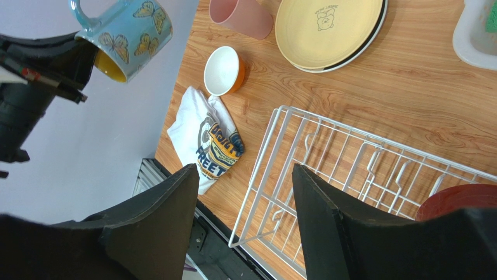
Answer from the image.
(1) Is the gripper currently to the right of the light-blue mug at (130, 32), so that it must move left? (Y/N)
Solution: Y
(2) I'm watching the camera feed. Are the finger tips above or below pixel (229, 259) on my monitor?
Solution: above
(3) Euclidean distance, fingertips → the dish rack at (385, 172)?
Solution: around 33.7 centimeters
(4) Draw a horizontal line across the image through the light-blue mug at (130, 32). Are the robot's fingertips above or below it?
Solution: below
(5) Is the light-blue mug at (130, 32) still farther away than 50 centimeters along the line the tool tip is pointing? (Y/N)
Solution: N
